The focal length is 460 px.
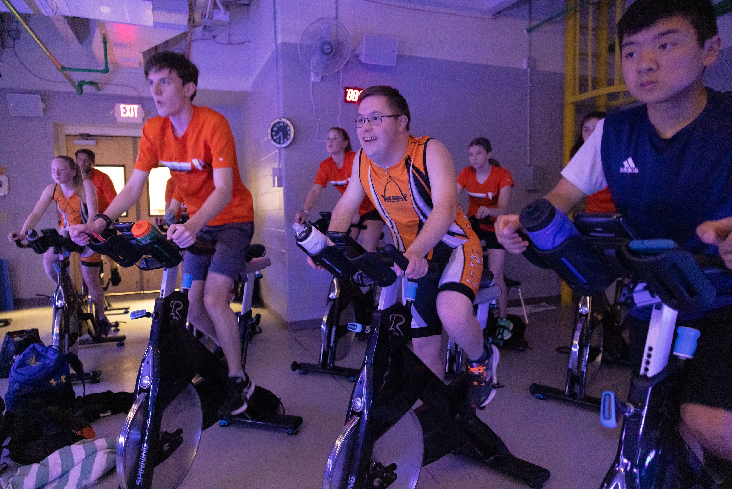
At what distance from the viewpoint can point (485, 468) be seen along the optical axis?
2.03 metres

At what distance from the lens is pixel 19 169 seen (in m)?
5.77

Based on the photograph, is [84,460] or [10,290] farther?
[10,290]

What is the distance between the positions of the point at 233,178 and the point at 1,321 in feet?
13.4

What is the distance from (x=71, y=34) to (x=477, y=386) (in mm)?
6138

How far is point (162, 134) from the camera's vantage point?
231 centimetres

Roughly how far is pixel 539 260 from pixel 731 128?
544 millimetres

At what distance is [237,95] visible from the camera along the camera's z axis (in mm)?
5840

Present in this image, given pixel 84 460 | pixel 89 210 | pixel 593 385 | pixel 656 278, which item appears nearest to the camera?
pixel 656 278

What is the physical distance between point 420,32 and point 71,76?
4.22m

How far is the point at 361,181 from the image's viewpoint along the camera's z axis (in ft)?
6.41

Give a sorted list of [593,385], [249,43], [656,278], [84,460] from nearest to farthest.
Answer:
[656,278], [84,460], [593,385], [249,43]

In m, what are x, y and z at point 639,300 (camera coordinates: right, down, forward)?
(0.60, 0.12, 1.02)

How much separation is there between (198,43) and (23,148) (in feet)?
8.43

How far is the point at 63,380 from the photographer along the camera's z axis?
251cm

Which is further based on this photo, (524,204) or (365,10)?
(524,204)

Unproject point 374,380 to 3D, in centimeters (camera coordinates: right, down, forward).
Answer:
(3, 41, 141)

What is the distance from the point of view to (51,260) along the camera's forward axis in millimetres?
3957

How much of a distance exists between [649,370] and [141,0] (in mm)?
4270

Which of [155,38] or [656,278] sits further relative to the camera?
[155,38]

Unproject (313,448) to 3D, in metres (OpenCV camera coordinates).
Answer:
(-0.25, 0.97, 2.22)

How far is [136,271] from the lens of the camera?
21.9ft

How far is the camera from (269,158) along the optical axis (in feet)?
15.9
